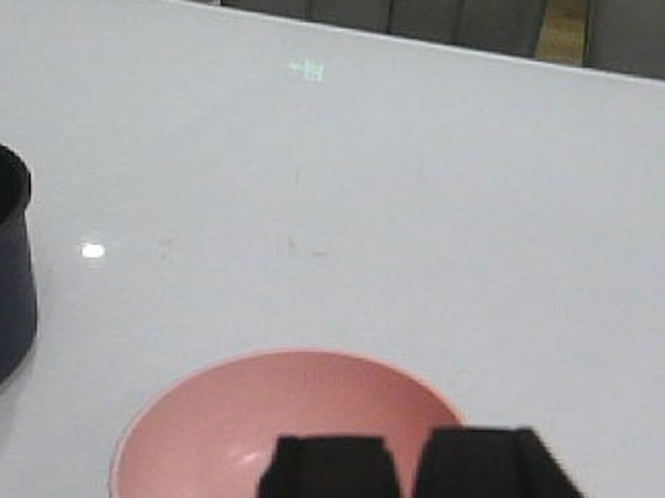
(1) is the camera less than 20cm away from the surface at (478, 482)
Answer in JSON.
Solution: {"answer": true}
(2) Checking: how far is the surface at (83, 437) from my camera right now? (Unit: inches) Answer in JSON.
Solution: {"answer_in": 18.3}
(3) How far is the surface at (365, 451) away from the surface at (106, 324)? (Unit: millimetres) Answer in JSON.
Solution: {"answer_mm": 449}
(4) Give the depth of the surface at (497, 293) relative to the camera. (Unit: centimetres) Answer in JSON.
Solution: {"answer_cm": 57.3}
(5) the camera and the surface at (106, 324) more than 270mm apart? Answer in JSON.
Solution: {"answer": true}
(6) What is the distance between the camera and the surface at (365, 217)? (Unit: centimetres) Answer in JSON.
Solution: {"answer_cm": 64.7}
